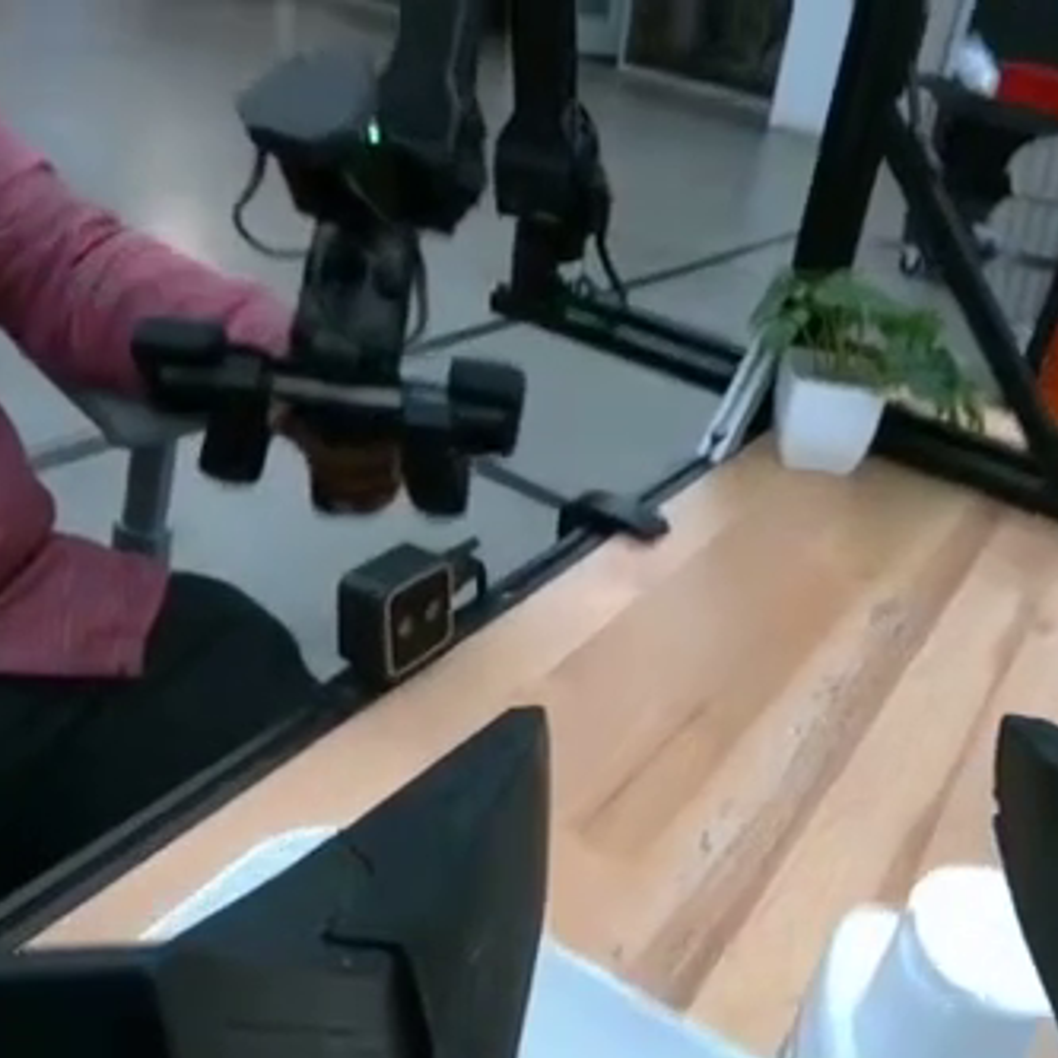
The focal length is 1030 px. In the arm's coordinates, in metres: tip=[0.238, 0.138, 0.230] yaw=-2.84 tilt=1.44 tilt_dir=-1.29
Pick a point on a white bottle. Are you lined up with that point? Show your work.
White bottle: at (922, 1015)
Where the gripper would land if lowered straight down: below the image
Offset right in the image: about 0.035 m
Offset up in the image: about 0.018 m
Image right, in the arm's axes = (cos(yaw), sin(yaw)) = (cos(-2.84), sin(-2.84)) = (-0.955, -0.297)
Image up, in the arm's axes = (-sin(yaw), cos(yaw)) = (0.297, -0.955)
Move = offset right * image right + offset up * image up = 0.035 * (-0.955, -0.297) + 0.018 * (0.297, -0.955) = (-0.028, -0.028) m
Target = tip + move = (0.238, 0.138) + (-0.028, -0.028) = (0.210, 0.110) m
Length of the move = sqrt((-0.028)^2 + (-0.028)^2) = 0.040 m
Lined up (within 0.02 m)? 0.040 >= 0.02, so no
